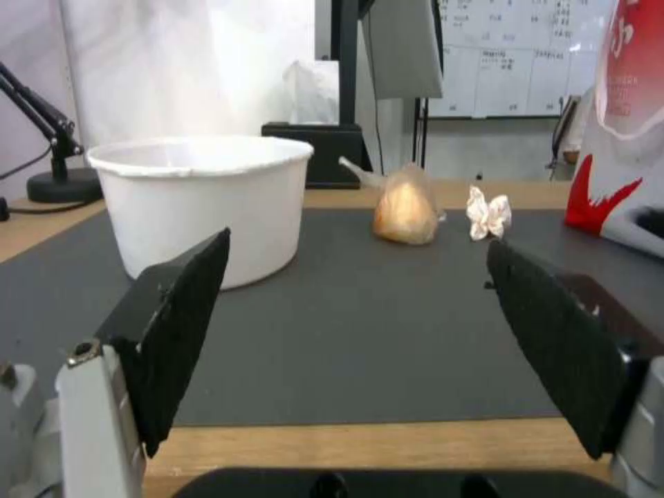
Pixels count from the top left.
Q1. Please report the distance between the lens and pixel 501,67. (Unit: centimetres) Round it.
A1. 280

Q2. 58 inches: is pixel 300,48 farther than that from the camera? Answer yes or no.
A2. no

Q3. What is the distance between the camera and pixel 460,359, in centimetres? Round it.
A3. 24

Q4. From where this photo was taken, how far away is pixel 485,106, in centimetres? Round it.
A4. 285

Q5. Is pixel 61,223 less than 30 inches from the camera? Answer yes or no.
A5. yes

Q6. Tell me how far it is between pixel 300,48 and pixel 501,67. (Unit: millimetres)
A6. 2678

